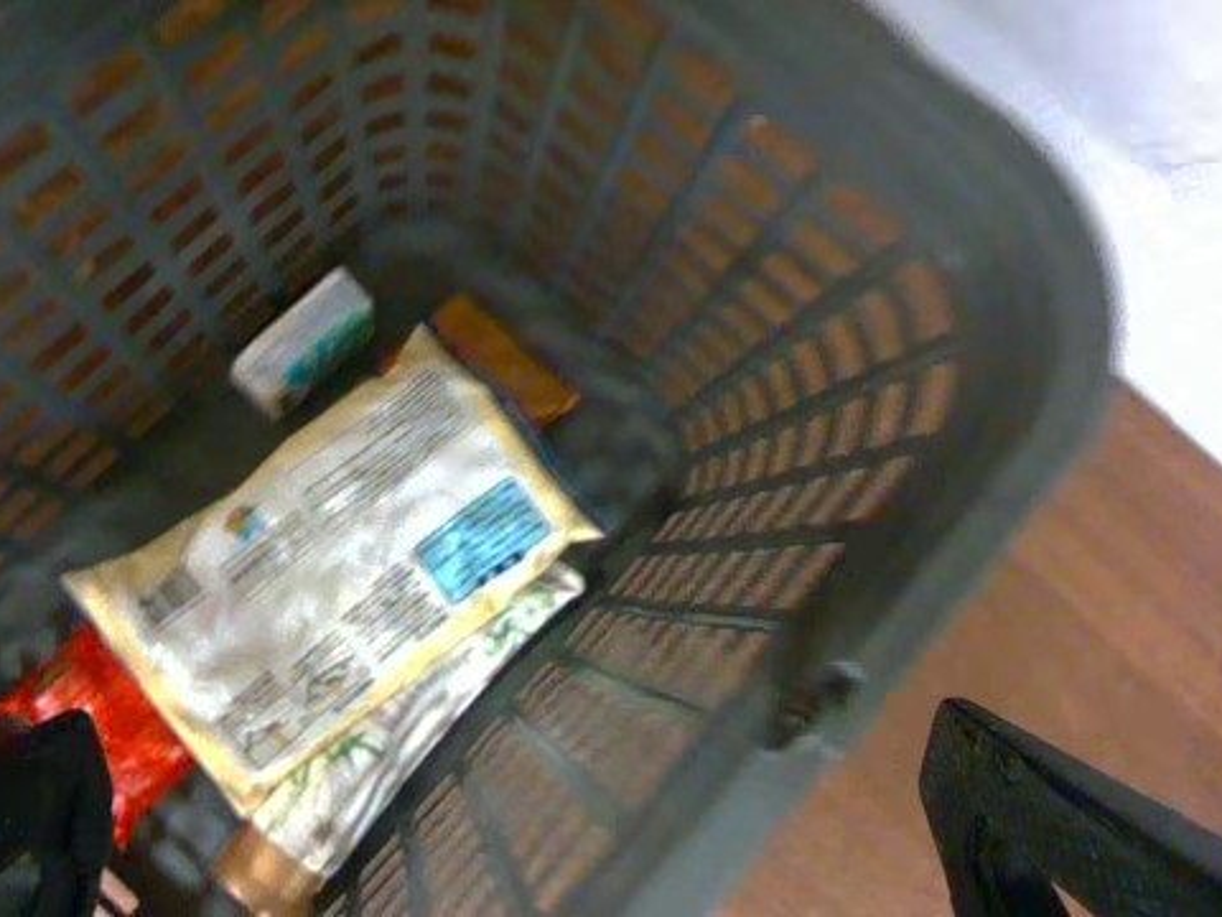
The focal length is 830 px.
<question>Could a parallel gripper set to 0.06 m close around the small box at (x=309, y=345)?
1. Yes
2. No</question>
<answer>1</answer>
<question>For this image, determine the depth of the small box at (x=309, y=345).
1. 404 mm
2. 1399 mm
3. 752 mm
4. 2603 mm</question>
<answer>1</answer>
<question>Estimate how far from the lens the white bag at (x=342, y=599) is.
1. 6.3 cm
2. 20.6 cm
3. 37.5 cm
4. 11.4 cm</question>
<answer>3</answer>
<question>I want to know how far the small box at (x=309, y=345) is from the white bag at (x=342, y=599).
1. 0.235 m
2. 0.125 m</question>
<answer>2</answer>
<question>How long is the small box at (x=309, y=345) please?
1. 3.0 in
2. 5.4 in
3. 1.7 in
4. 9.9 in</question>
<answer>1</answer>
